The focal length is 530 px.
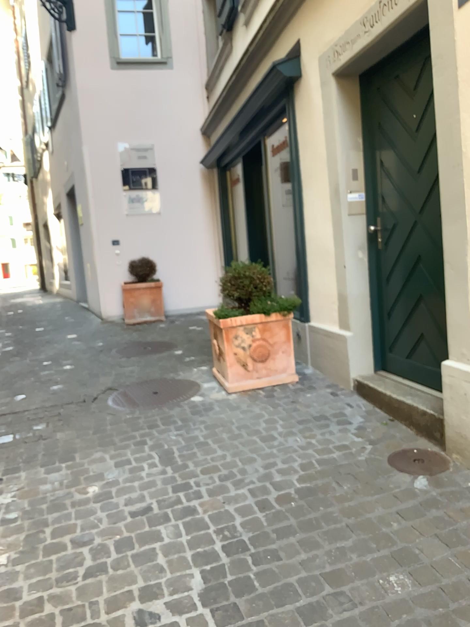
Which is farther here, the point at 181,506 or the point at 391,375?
the point at 391,375

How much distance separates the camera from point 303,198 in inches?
165

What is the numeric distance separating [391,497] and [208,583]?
0.90m

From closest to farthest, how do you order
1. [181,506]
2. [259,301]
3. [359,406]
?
[181,506]
[359,406]
[259,301]

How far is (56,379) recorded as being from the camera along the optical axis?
4.55m

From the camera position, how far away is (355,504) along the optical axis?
7.52 feet

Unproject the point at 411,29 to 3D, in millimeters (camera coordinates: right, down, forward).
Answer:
(920, -1480, 2771)

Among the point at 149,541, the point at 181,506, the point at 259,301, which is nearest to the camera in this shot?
the point at 149,541

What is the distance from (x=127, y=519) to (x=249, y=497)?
0.55 meters

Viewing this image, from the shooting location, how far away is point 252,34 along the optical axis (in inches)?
184

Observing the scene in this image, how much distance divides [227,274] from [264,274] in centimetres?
29

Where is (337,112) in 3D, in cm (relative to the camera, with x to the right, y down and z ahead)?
(69, -134, 357)

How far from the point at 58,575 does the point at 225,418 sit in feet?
5.11

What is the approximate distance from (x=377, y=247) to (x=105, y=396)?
7.57 ft

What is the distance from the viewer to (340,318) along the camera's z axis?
3.69 metres

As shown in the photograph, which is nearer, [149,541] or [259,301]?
[149,541]

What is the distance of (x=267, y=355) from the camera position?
155 inches

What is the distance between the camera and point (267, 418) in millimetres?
3346

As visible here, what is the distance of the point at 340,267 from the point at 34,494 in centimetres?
233

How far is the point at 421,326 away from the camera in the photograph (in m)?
3.12

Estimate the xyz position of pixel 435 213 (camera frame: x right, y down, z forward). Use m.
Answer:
(1.07, -0.53, 2.83)

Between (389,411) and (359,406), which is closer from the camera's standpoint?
(389,411)

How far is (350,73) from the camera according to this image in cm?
345
